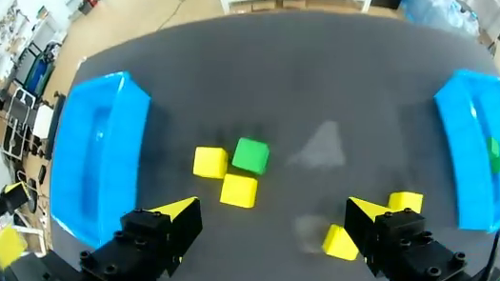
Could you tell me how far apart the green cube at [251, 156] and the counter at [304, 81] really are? 0.124 m
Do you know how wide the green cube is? 0.035 m
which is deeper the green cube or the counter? the counter
